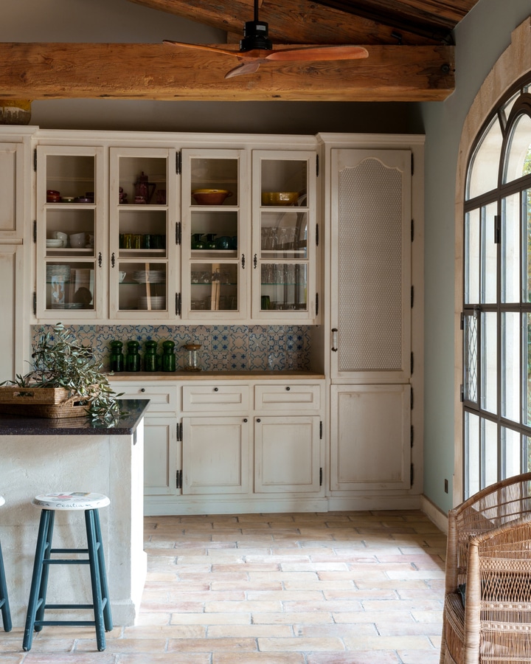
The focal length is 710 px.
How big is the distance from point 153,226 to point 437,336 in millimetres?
2123

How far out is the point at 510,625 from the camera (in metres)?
2.05

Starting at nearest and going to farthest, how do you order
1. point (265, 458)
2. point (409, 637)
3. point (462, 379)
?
point (409, 637) → point (462, 379) → point (265, 458)

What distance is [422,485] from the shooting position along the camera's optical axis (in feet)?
16.7

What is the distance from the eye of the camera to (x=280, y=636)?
10.1 ft

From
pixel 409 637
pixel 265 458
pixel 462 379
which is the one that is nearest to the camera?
pixel 409 637

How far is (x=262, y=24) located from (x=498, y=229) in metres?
1.56

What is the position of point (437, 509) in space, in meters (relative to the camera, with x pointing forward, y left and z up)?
(4.70, -1.14, -1.17)

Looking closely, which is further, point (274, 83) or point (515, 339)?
point (274, 83)

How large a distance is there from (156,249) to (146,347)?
0.77 metres

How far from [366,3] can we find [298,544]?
335 centimetres

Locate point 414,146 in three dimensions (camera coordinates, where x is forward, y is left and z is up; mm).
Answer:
(5062, -1061, 1318)

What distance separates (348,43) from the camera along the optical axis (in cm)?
451

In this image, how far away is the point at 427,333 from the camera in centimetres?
499

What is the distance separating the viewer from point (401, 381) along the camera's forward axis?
506cm

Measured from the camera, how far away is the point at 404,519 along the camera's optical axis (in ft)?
15.9

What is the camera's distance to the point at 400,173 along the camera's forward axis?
16.6 ft

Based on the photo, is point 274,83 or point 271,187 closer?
point 274,83

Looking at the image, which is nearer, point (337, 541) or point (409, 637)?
point (409, 637)

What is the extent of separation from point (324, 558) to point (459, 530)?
1.80 metres

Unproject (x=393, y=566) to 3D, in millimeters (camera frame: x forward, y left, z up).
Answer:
(3939, -707, -1298)

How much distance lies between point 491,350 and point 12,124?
3.58 meters

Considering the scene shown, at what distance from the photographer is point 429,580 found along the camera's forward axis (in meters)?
3.74
